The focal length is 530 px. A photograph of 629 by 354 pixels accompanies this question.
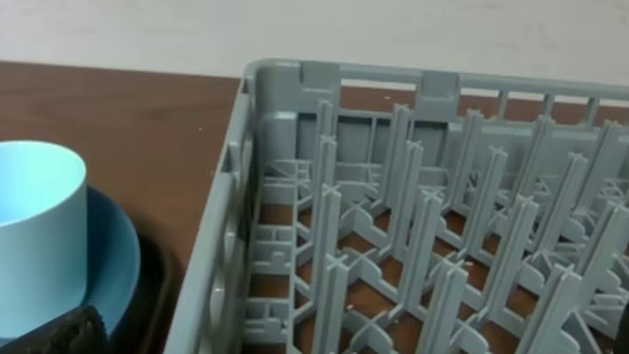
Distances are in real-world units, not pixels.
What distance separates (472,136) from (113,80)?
38.9 centimetres

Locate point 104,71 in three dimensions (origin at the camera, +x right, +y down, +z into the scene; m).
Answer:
(-0.231, -0.117, 0.591)

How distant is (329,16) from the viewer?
57.5 cm

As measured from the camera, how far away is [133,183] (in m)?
0.421

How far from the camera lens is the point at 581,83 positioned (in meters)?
0.412

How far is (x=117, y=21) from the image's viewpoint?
576 millimetres

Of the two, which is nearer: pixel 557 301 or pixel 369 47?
pixel 557 301

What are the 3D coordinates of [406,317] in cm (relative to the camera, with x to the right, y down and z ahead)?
(5.6, 8.4, 31.4)

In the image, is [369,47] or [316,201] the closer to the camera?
[316,201]

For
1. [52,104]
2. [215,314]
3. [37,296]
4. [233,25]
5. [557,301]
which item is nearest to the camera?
[215,314]

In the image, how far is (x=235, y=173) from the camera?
0.272 metres

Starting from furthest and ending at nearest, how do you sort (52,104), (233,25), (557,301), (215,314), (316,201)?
1. (233,25)
2. (52,104)
3. (316,201)
4. (557,301)
5. (215,314)

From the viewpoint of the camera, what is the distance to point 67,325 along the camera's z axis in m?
0.087

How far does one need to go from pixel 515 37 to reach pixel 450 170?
0.260 metres

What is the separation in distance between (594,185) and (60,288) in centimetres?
37.5

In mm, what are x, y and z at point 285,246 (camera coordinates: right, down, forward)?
(-18, 45, 346)

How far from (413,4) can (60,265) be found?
44.7cm

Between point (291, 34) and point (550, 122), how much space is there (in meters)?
0.305

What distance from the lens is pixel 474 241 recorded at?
1.199 feet

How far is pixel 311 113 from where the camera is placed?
0.415 metres

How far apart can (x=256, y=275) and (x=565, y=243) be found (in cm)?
22.8

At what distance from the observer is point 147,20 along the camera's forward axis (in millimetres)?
575

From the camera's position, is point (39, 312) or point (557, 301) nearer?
point (557, 301)
